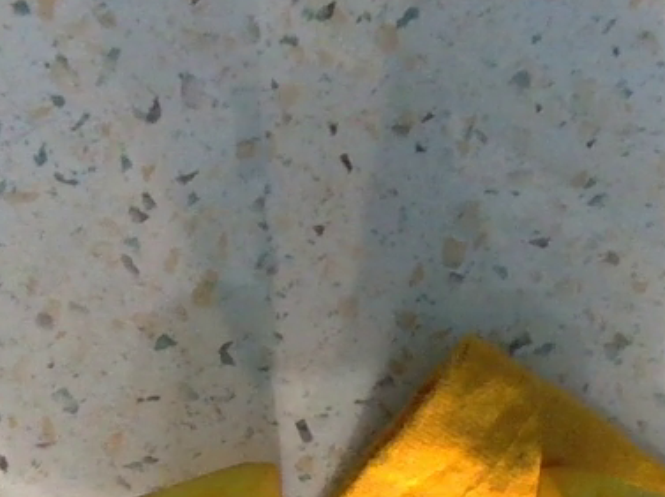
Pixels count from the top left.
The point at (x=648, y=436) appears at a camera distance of 97 mm.
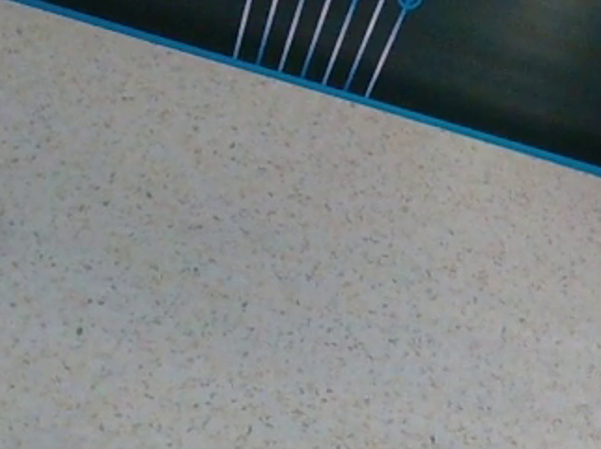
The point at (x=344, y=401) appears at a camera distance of 421 mm.
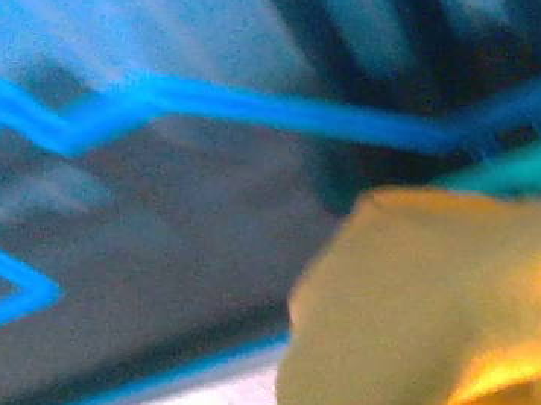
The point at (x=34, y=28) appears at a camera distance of 240 mm.
